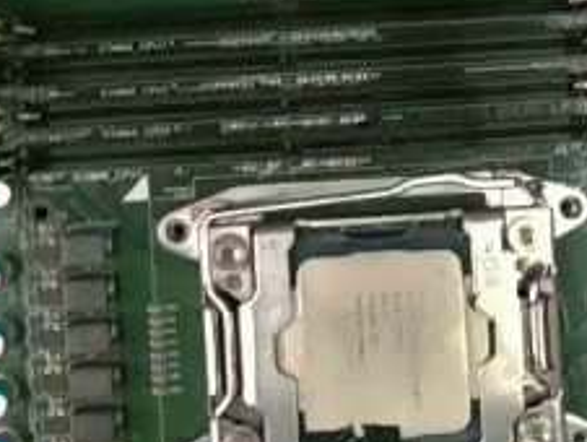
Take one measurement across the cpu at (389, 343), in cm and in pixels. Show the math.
True span ≈ 4.4 cm
Opposite edges: (284, 343), (468, 343)
Apparent span = 468 - 284 = 184 px
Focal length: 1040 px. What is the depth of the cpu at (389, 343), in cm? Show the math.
Depth = focal length * true span / apparent span = 1040 * 4.4 / 184 = 24.9 cm
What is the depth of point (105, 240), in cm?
25.6
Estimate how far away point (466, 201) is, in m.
0.255
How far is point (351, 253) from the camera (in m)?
0.252
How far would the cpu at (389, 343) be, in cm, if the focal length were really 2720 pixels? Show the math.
Depth = focal length * true span / apparent span = 2720 * 4.4 / 184 = 65.0 cm
